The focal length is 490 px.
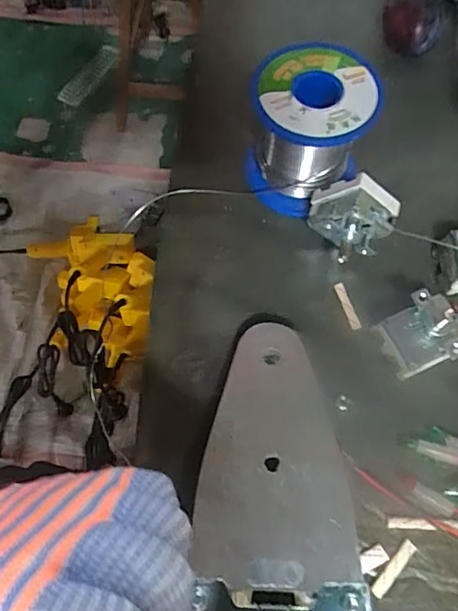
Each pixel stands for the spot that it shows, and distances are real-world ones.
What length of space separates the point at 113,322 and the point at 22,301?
241 millimetres

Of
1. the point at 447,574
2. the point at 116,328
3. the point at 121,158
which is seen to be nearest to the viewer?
the point at 447,574

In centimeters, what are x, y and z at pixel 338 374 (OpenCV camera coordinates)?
(5.7, 3.6, 25.6)

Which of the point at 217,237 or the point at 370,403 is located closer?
the point at 370,403

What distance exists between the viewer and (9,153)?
1.27 metres

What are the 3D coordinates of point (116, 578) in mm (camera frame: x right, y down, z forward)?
(-29, 70, 127)

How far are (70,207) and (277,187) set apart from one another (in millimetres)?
1052

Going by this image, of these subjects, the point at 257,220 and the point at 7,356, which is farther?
the point at 7,356

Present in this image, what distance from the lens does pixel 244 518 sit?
0.21m

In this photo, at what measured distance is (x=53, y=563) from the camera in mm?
126

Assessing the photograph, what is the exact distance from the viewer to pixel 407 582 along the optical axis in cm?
22.0

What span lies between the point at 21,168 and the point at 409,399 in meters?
1.23

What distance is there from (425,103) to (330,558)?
0.981ft

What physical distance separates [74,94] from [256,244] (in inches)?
49.92

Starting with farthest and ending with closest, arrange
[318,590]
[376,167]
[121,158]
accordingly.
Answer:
[121,158] > [376,167] > [318,590]

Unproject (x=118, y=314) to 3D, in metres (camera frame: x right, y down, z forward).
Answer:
(-0.226, 0.019, 1.000)

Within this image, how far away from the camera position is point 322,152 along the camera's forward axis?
0.26 m

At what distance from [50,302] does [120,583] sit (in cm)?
101.3

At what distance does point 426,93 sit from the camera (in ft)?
1.14

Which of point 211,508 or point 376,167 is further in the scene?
point 376,167

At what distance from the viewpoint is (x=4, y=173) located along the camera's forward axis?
1.20 m

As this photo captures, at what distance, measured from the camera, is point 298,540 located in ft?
0.68

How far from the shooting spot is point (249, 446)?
226 millimetres
